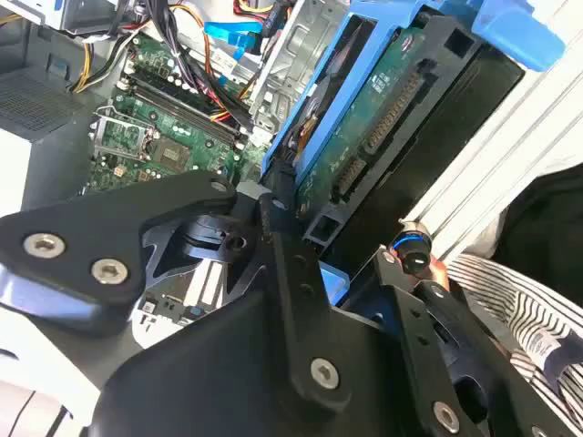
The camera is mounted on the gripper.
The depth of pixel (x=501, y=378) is 0.087 meters.
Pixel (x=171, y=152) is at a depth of 0.472 meters.
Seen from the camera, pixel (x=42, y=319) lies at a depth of 0.061 meters.
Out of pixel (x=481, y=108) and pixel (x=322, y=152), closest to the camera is pixel (x=481, y=108).
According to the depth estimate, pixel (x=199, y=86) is 0.380 meters from the camera.
